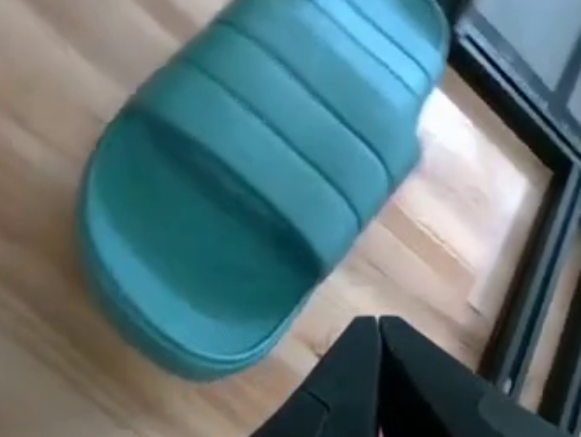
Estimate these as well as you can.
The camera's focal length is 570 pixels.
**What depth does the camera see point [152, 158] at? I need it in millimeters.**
212 mm

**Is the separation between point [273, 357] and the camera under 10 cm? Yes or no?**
no

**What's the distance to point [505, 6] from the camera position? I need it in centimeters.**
201.4 cm

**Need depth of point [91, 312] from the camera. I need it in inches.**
9.9 in

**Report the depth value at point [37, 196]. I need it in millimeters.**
256 mm

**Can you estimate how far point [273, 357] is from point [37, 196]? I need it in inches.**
5.2 in

